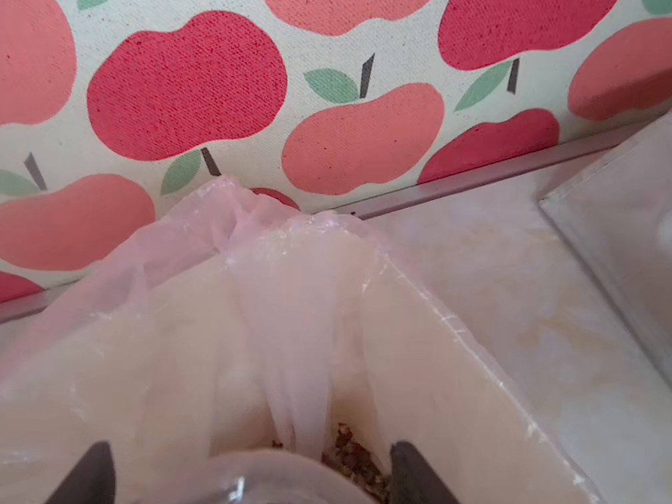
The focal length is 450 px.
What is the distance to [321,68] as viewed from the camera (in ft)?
1.39

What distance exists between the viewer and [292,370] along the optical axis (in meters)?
0.27

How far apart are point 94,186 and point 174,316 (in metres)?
0.30

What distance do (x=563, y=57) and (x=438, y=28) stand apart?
0.556 ft

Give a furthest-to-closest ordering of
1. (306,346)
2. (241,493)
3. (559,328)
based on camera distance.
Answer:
(559,328), (306,346), (241,493)

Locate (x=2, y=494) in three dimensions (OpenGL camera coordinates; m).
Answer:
(-0.130, -0.088, -0.160)

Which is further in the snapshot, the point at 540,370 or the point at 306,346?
the point at 540,370

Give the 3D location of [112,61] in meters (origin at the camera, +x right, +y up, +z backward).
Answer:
(-0.190, 0.152, -0.339)

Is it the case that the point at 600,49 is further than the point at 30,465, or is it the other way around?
the point at 600,49

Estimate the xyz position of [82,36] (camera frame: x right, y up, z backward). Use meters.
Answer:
(-0.203, 0.162, -0.315)

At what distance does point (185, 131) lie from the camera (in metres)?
0.42

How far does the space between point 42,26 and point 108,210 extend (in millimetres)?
199

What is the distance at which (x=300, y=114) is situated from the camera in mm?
453

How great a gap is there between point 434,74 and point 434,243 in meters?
0.17

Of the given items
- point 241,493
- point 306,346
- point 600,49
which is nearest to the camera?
point 241,493

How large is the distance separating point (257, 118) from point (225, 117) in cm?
3.4

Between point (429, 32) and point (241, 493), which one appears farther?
point (429, 32)

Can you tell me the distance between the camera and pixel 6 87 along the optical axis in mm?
319

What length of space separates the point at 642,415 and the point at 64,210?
0.56 meters

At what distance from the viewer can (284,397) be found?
29.2cm

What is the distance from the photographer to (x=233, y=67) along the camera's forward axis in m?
0.39

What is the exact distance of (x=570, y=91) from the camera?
57.1 centimetres

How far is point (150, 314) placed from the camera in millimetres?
195
